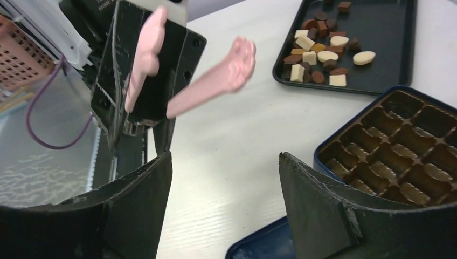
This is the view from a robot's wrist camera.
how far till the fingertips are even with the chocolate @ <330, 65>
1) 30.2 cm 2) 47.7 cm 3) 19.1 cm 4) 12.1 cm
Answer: 1
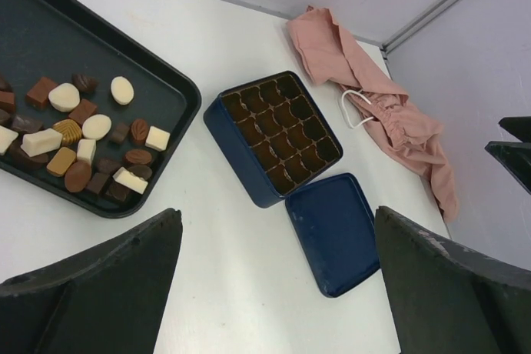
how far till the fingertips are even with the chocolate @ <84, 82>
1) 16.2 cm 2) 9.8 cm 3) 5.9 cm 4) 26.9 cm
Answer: 4
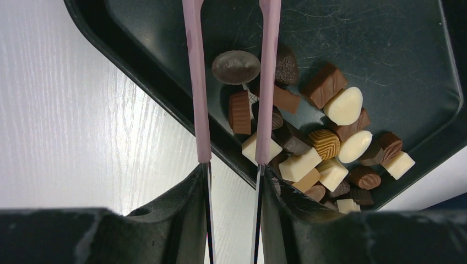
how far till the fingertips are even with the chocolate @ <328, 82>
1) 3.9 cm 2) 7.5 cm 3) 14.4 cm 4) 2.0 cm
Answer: 2
